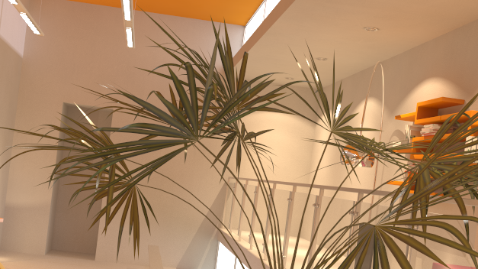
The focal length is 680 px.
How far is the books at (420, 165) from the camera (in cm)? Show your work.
Edges: (407, 165), (431, 165)
True size ≈ 23.8 cm
Size in the image = 431 - 407 = 24 px
Depth = focal length × true size / size in the image = 680 × 23.8 / 24 = 674.3 cm
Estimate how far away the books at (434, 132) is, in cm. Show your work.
Edges: (420, 131), (449, 133)
True size ≈ 27.7 cm
Size in the image = √((449 - 420)² + (133 - 131)²) = 29 px
Depth = focal length × true size / size in the image = 680 × 27.7 / 29 = 649.5 cm
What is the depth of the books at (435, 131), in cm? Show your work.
Edges: (420, 131), (450, 132)
True size ≈ 28.3 cm
Size in the image = √((450 - 420)² + (132 - 131)²) = 30 px
Depth = focal length × true size / size in the image = 680 × 28.3 / 30 = 641.5 cm
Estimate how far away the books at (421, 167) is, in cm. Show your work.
Edges: (406, 168), (429, 167)
True size ≈ 22.9 cm
Size in the image = √((429 - 406)² + (168 - 167)²) = 23 px
Depth = focal length × true size / size in the image = 680 × 22.9 / 23 = 677.0 cm
